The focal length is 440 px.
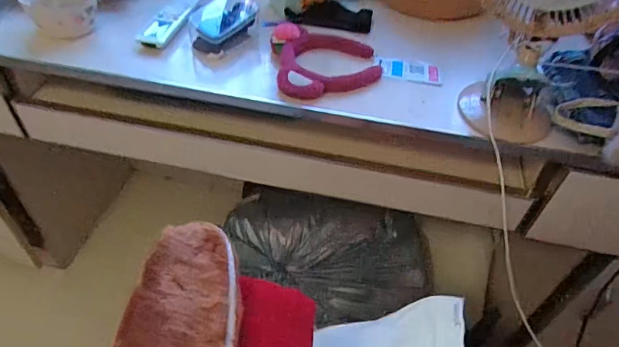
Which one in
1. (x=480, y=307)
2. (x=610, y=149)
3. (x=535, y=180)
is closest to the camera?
(x=610, y=149)

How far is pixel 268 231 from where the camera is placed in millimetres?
1033

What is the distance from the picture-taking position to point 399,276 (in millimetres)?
1066

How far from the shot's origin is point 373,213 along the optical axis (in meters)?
1.059

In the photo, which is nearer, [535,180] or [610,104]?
[610,104]

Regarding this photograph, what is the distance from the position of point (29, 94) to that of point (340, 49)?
546 mm

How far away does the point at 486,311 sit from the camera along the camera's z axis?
1.122 m

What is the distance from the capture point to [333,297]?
3.378 feet

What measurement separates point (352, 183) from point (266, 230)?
0.234m

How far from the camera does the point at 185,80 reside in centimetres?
72.4

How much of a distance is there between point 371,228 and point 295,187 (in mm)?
212

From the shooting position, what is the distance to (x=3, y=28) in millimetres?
766

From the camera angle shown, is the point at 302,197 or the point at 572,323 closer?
the point at 572,323

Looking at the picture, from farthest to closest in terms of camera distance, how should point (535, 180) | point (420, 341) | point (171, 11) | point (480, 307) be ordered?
point (480, 307), point (171, 11), point (535, 180), point (420, 341)

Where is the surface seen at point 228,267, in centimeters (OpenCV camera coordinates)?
(-5.6, 6.5, 30.3)

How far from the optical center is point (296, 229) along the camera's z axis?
1019mm

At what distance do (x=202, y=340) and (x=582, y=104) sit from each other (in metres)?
0.561

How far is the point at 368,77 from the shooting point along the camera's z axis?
2.162 ft

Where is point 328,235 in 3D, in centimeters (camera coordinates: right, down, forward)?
(4.5, 14.6, 103.2)

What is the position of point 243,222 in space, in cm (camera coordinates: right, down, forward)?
(-16.4, 12.2, 107.9)

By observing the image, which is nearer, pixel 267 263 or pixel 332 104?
pixel 332 104

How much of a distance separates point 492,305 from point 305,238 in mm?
518

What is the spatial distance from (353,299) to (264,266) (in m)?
0.226
